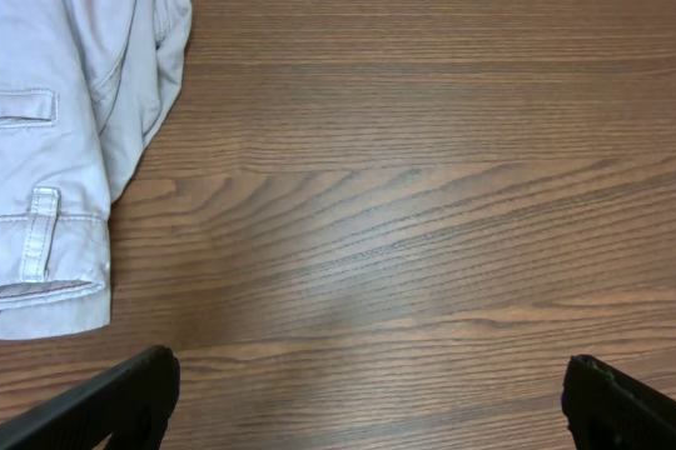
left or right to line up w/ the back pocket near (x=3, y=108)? left
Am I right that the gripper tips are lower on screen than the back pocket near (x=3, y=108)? yes
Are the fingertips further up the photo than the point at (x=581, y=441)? yes
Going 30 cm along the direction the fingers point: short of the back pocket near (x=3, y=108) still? no
